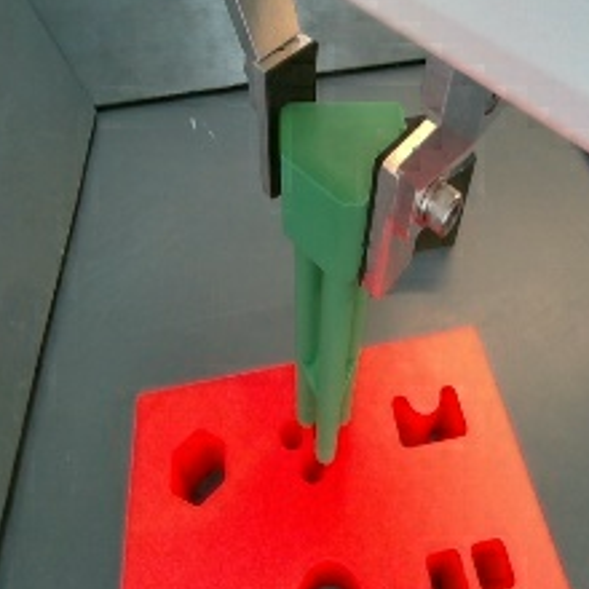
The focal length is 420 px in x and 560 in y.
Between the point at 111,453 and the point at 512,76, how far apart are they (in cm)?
31.4

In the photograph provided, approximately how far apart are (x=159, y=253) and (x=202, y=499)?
0.190 meters

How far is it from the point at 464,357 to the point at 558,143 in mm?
282

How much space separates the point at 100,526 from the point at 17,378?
11.5cm

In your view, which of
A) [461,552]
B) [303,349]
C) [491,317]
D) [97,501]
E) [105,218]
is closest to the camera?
[303,349]

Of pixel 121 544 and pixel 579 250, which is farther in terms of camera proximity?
pixel 579 250

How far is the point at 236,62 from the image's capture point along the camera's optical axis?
505mm

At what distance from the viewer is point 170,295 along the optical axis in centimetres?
37.3

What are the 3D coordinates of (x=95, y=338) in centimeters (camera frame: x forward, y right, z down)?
(35.6, -16.8, 2.8)

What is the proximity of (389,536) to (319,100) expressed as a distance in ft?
1.258

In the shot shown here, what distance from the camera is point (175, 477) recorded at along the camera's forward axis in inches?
9.89

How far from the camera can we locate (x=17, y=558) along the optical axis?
0.908 ft

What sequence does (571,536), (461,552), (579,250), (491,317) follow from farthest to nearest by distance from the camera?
(579,250) > (491,317) > (571,536) > (461,552)

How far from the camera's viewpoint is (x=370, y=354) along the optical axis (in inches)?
10.80

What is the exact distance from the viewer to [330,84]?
1.676 ft

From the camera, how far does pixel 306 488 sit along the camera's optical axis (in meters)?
0.236

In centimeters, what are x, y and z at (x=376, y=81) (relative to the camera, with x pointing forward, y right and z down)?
(50.9, 9.9, -19.4)

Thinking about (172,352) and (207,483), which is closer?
(207,483)

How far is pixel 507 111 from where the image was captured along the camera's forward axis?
0.469 metres

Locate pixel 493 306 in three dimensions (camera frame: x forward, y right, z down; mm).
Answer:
(345, 167, 8)

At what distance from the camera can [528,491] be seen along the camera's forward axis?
8.91 inches

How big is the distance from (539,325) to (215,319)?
26.7 cm

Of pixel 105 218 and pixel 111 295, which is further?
pixel 105 218
